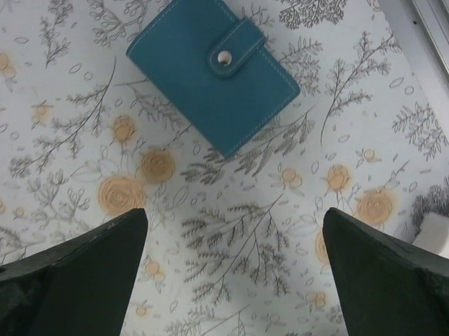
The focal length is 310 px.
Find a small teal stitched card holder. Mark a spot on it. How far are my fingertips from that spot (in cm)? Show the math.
Where the fingertips would meet: pixel (233, 214), depth ≈ 14.9 cm
Small teal stitched card holder: pixel (199, 53), depth ≈ 21.1 cm
Ahead = object depth - fingertip depth = 21.1 - 14.9 = 6.2 cm
Right of the fingertips ≈ -2.4 cm
Down from the fingertips ≈ -10.2 cm
Total distance = √(ahead² + right² + down²) = √(6.2² + (-2.4)² + (-10.2)²) = 12.2 cm
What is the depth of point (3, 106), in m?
0.24
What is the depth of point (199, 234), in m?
0.26
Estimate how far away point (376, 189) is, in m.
0.25
